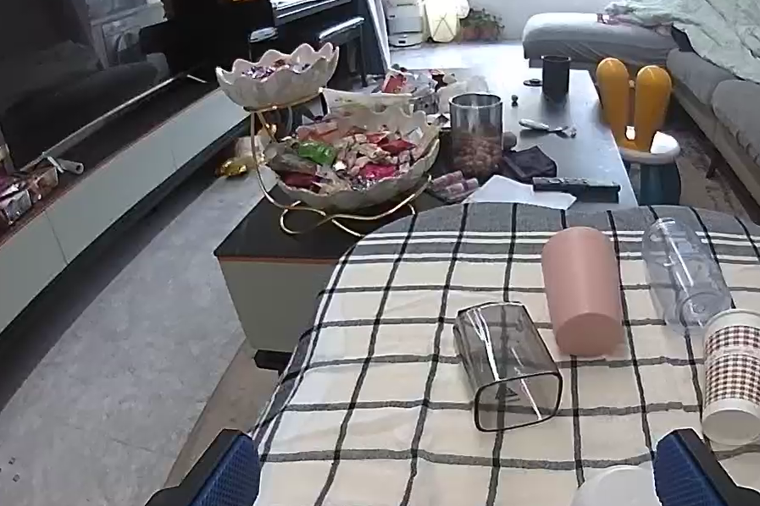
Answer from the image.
A vertical line sweeps across the photo from right to left. Which does it reach last, the pink cup at x=579, y=291 or the checked paper cup at x=739, y=374?
(a) the pink cup
(b) the checked paper cup

a

Suppose the planner flips the frame vertically. Which side, left or right, holds the TV cabinet at x=40, y=243?
(a) left
(b) right

a

To push the checked paper cup at x=739, y=374 off the farther of the photo's left and right edges, which side of it do I poke, right or left?
(a) right
(b) left

a

